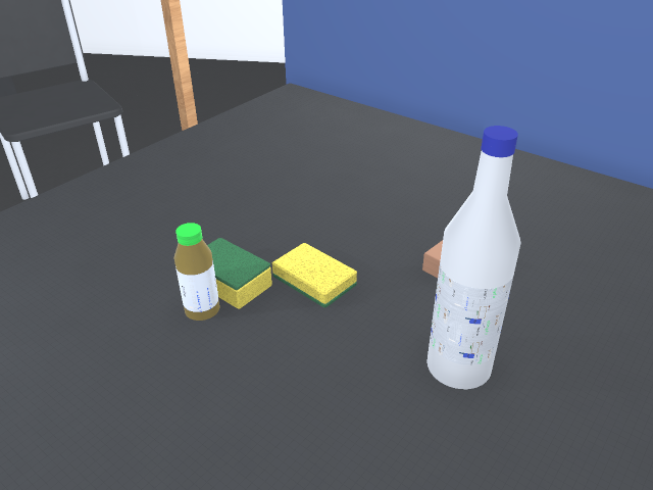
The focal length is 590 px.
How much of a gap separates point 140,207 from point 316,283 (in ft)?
1.25

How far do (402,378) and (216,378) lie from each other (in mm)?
217

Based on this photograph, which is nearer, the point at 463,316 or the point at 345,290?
the point at 463,316

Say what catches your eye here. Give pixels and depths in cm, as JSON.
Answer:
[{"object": "bottle", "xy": [196, 274], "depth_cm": 72.8}, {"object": "sponge", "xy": [314, 275], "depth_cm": 80.6}]

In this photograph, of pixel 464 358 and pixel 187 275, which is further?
pixel 187 275

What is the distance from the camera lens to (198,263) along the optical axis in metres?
0.72

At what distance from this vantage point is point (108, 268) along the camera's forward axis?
86.2 cm

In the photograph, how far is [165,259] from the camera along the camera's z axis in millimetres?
879

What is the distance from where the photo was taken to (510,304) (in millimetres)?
793

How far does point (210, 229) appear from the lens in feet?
3.10

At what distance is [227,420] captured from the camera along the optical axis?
0.65m

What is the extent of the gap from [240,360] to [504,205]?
36.0cm

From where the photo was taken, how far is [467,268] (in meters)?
0.58

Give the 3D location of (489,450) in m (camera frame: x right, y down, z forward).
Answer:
(0.168, 0.213, 0.611)

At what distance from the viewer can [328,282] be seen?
0.79m

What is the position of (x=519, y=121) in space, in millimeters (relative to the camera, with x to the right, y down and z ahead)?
(370, -235, 1130)

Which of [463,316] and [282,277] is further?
[282,277]

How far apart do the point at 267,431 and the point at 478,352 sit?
0.24m
